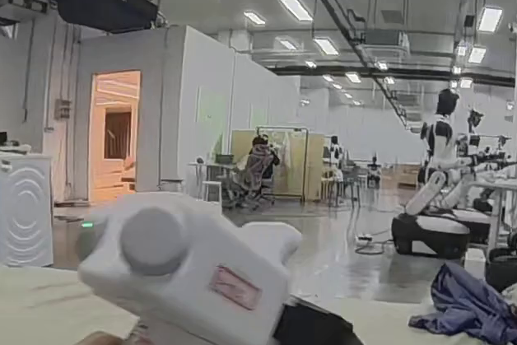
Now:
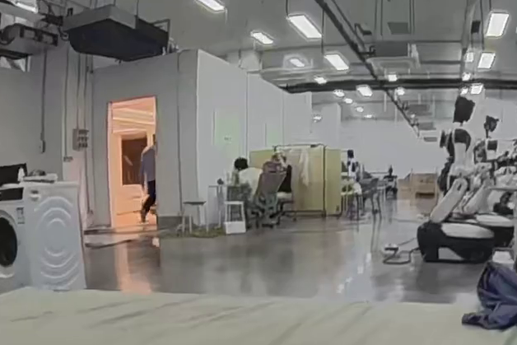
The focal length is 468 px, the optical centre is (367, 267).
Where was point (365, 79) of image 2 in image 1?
[354, 66]
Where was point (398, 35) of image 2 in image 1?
[390, 24]
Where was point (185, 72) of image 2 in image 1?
[172, 47]
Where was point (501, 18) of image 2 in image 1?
[495, 13]
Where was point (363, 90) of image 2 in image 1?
[352, 76]
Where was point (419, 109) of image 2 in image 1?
[407, 100]
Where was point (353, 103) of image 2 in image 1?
[341, 89]
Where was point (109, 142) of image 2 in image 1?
[92, 114]
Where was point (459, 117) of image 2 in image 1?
[442, 110]
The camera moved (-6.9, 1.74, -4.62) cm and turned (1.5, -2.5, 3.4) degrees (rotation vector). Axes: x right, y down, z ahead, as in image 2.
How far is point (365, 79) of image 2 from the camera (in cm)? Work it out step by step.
Same point in image 1: (354, 66)
Lens distortion: too large to triangulate
Estimated depth ≈ 757.0 cm
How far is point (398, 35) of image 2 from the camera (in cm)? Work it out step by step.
Same point in image 1: (390, 24)
Lens distortion: too large to triangulate
Estimated depth ≈ 790.4 cm
